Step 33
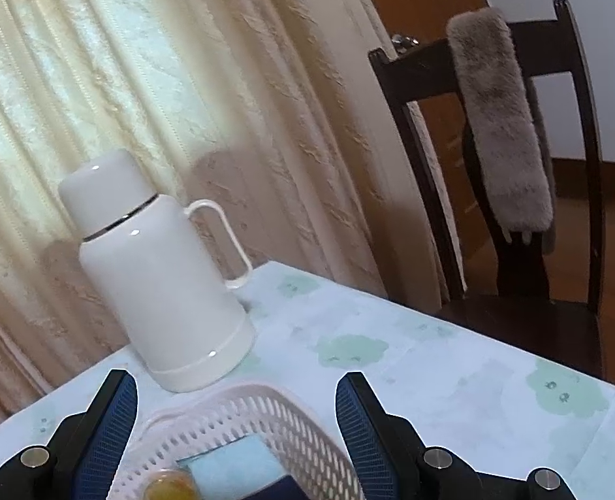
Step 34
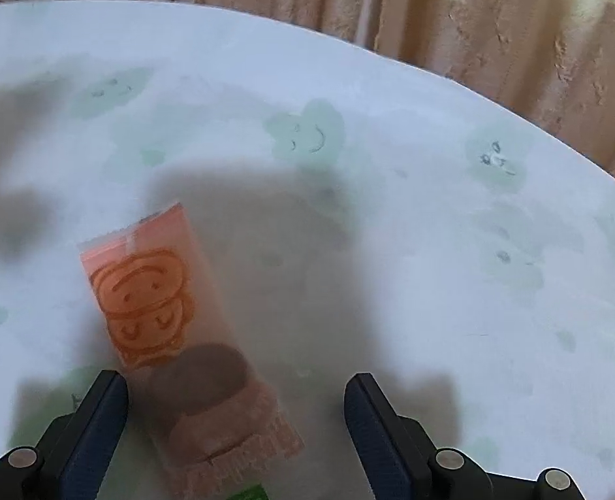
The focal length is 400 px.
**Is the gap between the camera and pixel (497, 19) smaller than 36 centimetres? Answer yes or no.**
No.

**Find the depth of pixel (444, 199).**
I'd estimate 20.0 centimetres.

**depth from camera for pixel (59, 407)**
Depth: 10.2 centimetres.

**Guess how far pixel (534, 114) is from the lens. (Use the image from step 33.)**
Looks like 56.8 centimetres.

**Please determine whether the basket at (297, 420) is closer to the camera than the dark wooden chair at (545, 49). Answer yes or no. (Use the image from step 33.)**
Yes.

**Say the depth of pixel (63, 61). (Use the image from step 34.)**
It's 23.8 centimetres away.

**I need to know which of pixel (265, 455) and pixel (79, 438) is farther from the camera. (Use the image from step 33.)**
Pixel (265, 455) is farther.

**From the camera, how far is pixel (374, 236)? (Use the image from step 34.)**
Its depth is about 17.3 centimetres.

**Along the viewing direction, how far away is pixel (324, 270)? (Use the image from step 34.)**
It's 15.7 centimetres away.

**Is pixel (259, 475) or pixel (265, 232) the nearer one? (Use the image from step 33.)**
Pixel (259, 475) is closer to the camera.

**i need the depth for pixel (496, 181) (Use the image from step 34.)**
It's 22.1 centimetres away.

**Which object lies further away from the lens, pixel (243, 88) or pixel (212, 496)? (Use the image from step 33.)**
That would be pixel (243, 88).

